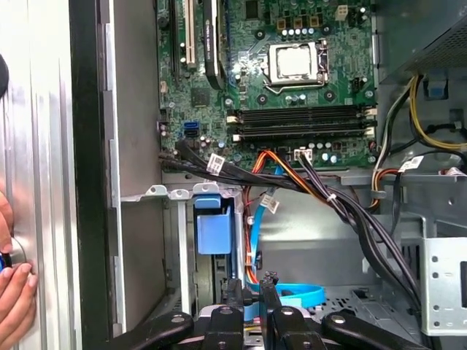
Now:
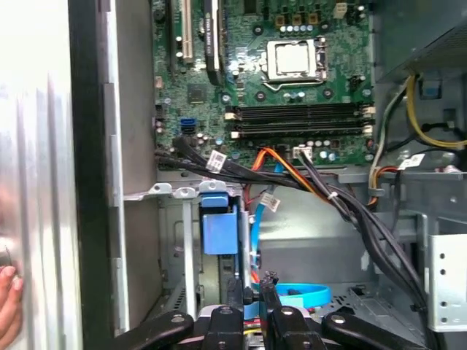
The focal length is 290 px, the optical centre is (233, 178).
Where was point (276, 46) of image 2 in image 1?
[277, 49]
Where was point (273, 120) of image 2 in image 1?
[275, 123]
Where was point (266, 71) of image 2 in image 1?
[268, 75]
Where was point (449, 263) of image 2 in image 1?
[442, 266]
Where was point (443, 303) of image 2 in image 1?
[435, 307]
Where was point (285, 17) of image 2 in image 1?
[287, 21]
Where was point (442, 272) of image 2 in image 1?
[434, 275]
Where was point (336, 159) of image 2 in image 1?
[337, 161]
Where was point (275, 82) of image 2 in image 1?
[277, 85]
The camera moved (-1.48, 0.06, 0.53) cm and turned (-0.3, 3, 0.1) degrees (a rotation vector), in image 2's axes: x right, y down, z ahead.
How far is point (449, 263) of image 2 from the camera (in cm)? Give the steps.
Match in image 1: (442, 266)
Lens distortion: small
With the camera's turn undone = (442, 266) rotated by (0.3, -3, -0.1) degrees = (420, 261)
Shift in x = 420 - 449 = -29 px
Pixels from centre = 420 - 233 = 187 px
Depth = (focal length * move right - pixels from centre * move ahead) / shift = (290 * (-1.48) - 187 * 0.53) / (-29) = (-429.2 - 99.11) / (-29) = -528.31 / (-29) = 18.2 cm
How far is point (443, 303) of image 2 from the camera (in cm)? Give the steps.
Match in image 1: (435, 307)
Lens distortion: small
With the camera's turn undone = (435, 307) rotated by (0.3, -3, -0.1) degrees = (413, 301)
Shift in x = 413 - 443 = -30 px
Pixels from centre = 413 - 233 = 180 px
Depth = (focal length * move right - pixels from centre * move ahead) / shift = (290 * (-1.48) - 180 * 0.53) / (-30) = (-429.2 - 95.4) / (-30) = -524.6 / (-30) = 17.5 cm
